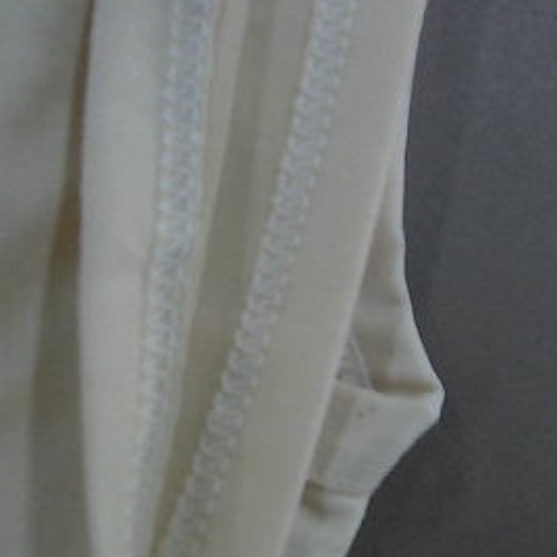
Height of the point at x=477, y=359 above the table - 0.0 cm
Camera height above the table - 16.5 cm
